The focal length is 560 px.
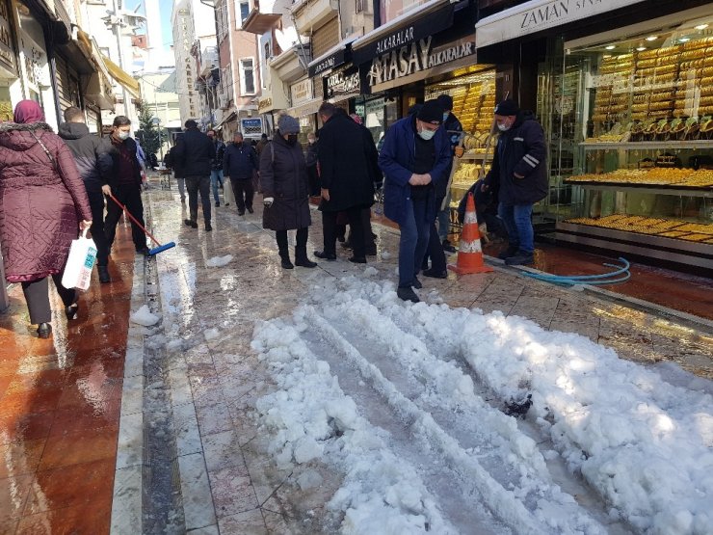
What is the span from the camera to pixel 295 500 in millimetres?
2527

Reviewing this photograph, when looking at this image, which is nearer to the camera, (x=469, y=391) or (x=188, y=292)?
(x=469, y=391)

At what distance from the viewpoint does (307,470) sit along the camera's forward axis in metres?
2.72

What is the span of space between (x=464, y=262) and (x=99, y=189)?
4356 mm

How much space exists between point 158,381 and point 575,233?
18.5 ft

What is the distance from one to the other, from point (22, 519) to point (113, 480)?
1.26 ft

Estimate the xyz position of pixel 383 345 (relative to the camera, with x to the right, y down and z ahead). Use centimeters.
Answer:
(21, 59, 421)

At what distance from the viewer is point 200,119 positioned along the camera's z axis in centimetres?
6738

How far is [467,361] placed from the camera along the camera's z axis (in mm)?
3773

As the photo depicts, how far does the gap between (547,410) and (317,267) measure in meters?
4.38

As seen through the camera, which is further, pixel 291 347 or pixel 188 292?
pixel 188 292

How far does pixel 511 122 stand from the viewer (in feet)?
20.9

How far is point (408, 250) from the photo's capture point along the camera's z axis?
17.4 ft

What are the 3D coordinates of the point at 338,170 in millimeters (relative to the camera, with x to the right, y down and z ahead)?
(-215, -1174, 6762)

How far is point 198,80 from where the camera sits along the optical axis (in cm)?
5778

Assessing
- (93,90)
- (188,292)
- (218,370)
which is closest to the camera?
(218,370)

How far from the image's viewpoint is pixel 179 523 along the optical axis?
247 centimetres

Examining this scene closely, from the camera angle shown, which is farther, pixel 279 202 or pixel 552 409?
pixel 279 202

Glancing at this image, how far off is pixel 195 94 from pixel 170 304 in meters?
75.2

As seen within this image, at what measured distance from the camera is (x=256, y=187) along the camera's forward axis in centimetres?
1970

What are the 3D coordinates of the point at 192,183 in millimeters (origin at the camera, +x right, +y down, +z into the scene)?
(-3211, -1639, 10953)

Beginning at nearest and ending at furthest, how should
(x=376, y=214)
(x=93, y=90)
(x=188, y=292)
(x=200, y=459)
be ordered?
(x=200, y=459) < (x=188, y=292) < (x=376, y=214) < (x=93, y=90)

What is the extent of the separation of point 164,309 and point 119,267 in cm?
235
